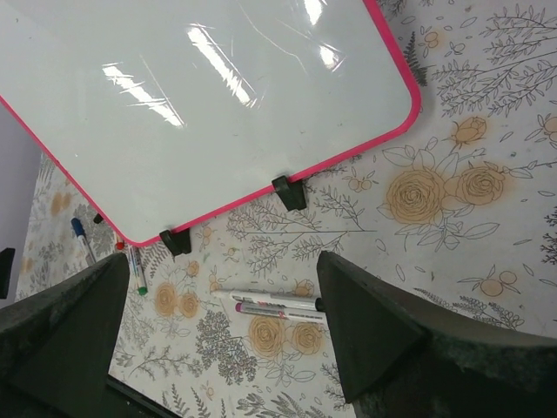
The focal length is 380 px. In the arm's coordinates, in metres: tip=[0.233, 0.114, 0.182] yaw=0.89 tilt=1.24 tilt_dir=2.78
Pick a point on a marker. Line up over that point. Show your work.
Marker: at (301, 315)
Going straight down, the gripper lands at: (389, 279)
Offset right in the image ≈ -0.070 m
Offset up in the image ≈ -0.027 m
Image right, in the arm's axes = (cos(yaw), sin(yaw)) = (cos(0.89), sin(0.89)) = (0.629, 0.777)
Image up, in the arm's axes = (-sin(yaw), cos(yaw)) = (-0.777, 0.629)
Move = offset right × image right + offset up × image up = -0.070 × (0.629, 0.777) + (-0.027) × (-0.777, 0.629) = (-0.023, -0.071) m
New position = tip + move = (0.233, 0.114) + (-0.023, -0.071) = (0.210, 0.043) m
Distance to move = √((-0.023)² + (-0.071)²) = 0.075 m
Lined up before the move (within 0.02 m)? 0.075 ≥ 0.02, so no
